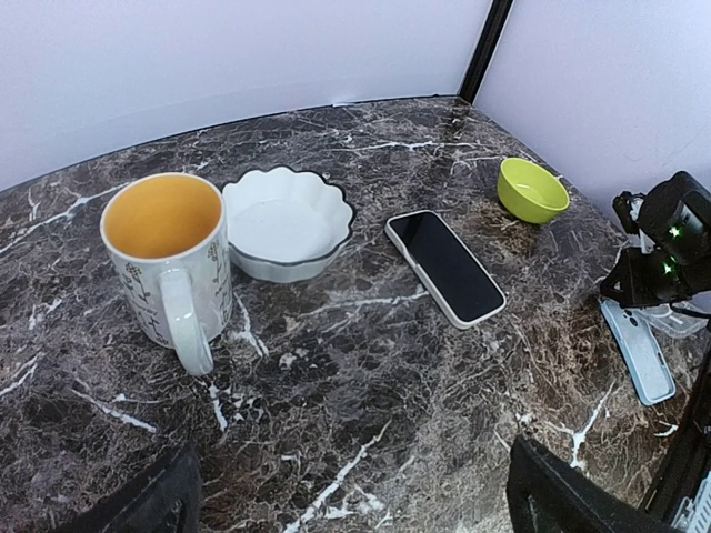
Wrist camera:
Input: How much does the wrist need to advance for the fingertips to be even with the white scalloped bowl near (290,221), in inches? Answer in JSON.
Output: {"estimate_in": 12.7}
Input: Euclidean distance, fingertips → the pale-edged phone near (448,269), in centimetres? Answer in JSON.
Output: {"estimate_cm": 32.4}
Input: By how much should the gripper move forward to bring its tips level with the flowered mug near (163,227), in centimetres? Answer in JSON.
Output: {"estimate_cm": 20.1}
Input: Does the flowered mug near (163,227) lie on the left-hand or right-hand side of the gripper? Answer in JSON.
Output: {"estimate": "left"}
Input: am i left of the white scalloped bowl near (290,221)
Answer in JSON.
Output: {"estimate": false}
